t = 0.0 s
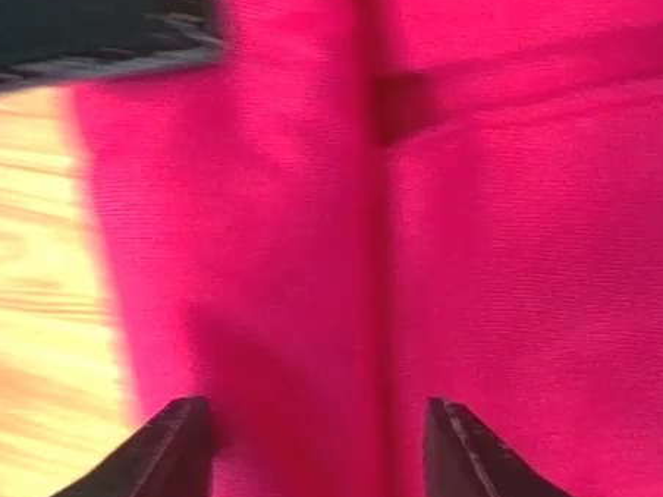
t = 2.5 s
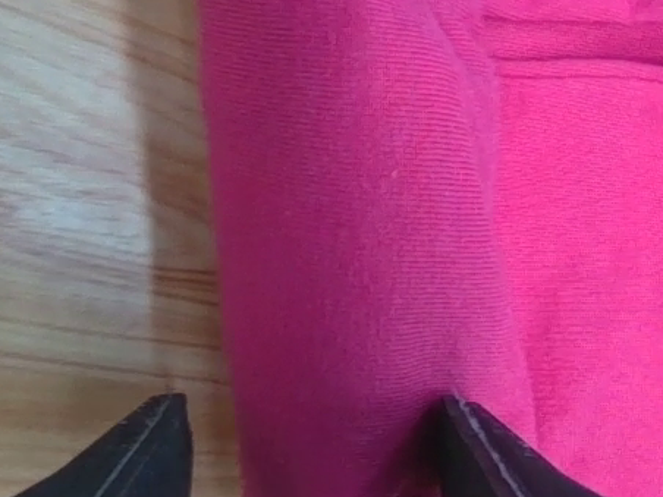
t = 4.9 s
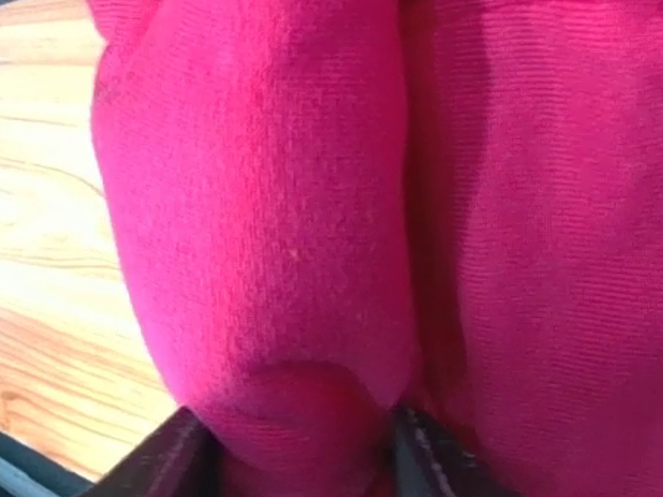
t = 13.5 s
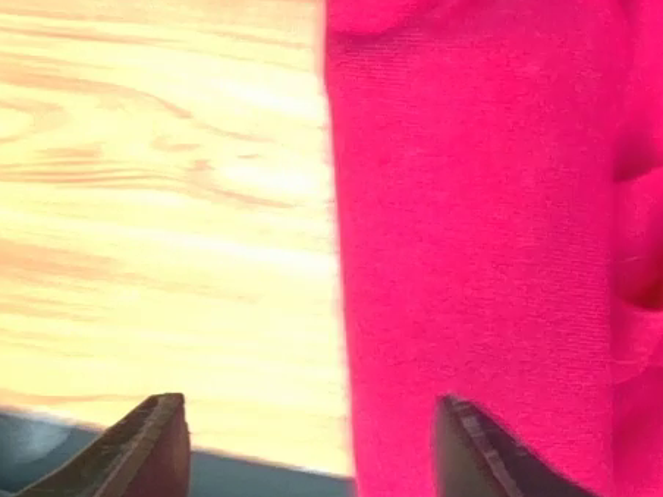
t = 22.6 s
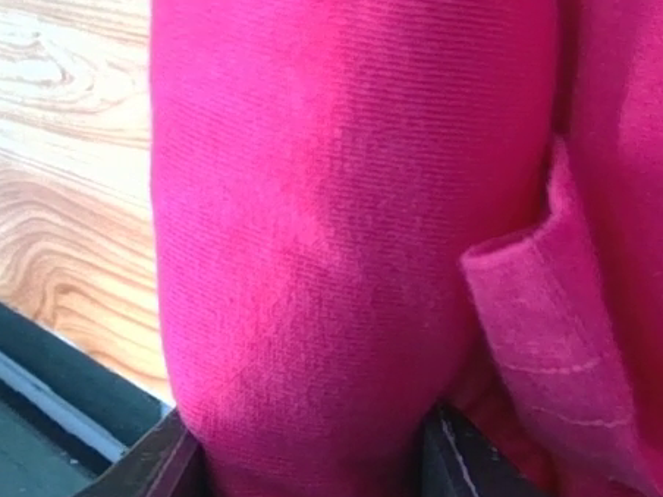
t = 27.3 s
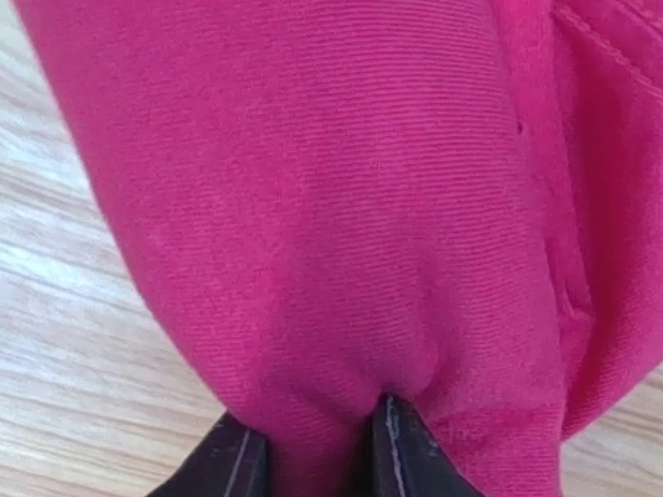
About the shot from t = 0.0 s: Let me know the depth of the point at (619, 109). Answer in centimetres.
roughly 14.5 cm

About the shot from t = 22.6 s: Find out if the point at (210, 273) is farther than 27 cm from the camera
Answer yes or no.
no

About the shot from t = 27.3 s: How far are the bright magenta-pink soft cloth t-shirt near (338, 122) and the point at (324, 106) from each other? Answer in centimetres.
roughly 0.3 cm

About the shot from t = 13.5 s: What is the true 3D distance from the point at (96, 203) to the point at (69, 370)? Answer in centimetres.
roughly 4.8 cm

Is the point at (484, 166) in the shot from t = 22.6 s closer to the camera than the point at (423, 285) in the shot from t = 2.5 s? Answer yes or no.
yes

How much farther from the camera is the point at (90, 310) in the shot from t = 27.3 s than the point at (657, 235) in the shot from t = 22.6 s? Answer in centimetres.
6.2 cm

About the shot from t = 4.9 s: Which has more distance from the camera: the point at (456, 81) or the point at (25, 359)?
the point at (25, 359)

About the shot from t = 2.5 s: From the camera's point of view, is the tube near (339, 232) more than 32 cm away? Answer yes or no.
no

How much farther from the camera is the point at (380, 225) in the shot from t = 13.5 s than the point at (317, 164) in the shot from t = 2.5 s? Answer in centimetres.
5.0 cm

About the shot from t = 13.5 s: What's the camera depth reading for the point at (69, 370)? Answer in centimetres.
roughly 25.8 cm

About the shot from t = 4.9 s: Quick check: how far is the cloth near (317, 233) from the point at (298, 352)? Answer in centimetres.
roughly 1.6 cm

